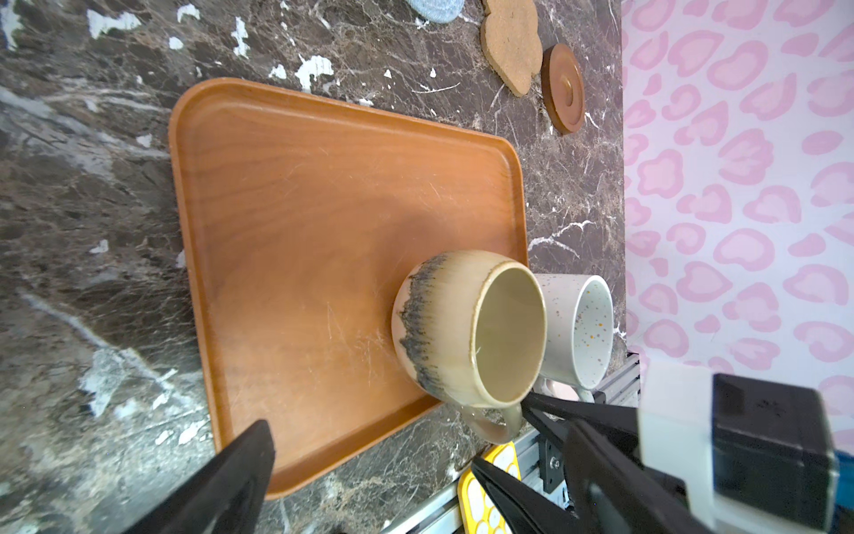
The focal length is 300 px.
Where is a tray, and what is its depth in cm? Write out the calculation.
Location: (324, 192)
Edge pixels: (337, 101), (385, 436)
Size in pixels = √((385 - 337)² + (436 - 101)²) = 338 px
Actual size ≈ 22.2 cm
Distance = focal length · actual size / size in pixels = 300 · 22.2 / 338 = 19.7 cm
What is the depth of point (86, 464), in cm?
13.5
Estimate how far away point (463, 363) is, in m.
0.16
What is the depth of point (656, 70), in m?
0.61
